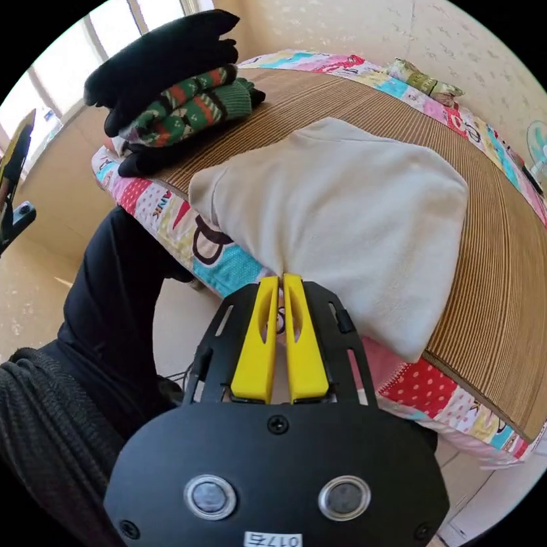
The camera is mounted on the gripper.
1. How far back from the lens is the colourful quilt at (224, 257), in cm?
26.4 centimetres
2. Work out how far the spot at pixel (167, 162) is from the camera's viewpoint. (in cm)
33.4 centimetres
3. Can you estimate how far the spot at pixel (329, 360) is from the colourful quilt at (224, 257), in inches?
8.9 inches
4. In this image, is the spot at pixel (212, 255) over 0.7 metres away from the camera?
no
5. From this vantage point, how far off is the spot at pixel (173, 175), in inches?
13.0 inches
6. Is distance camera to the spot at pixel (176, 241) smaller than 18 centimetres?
no
